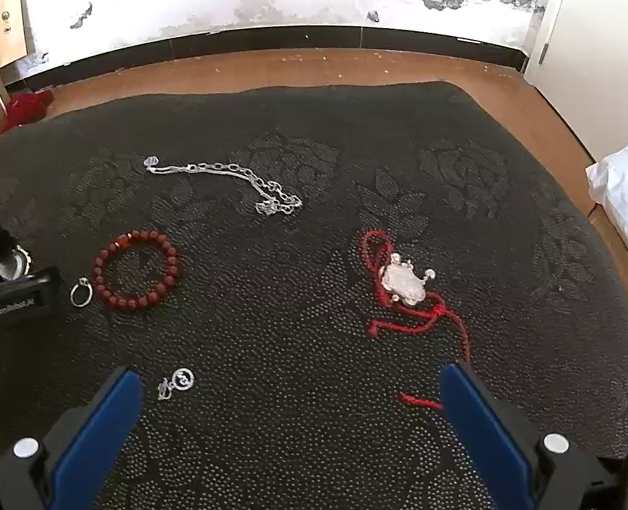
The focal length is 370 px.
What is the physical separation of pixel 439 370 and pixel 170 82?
1.389 m

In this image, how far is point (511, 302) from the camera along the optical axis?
23.0 cm

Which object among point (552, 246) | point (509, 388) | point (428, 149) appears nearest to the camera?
point (509, 388)

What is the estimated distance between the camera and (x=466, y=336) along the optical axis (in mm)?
216

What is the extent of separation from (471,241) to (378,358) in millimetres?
119

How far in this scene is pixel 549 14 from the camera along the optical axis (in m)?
1.065

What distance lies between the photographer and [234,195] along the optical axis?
0.906 feet

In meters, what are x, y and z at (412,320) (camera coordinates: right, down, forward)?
(0.062, 0.040, 0.222)

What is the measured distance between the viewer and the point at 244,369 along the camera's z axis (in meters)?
0.201

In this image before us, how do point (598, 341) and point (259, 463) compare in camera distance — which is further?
point (598, 341)

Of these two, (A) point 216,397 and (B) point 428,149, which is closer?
(A) point 216,397

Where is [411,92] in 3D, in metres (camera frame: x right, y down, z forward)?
(0.111, -0.183, 0.378)

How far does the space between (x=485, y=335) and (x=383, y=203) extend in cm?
12.3

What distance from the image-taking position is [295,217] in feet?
0.867

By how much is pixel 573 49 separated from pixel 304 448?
163.9 cm

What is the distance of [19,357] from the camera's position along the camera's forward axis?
0.623ft

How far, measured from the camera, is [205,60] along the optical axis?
1306 mm

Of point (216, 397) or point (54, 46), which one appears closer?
point (216, 397)

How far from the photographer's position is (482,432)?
8.0 centimetres

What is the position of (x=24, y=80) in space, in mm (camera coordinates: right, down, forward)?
(-1360, -856, 1192)

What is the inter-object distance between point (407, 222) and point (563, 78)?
1488 mm

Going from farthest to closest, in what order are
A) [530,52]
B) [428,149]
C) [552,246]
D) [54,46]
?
1. [530,52]
2. [54,46]
3. [428,149]
4. [552,246]

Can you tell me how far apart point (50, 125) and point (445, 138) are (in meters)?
0.452
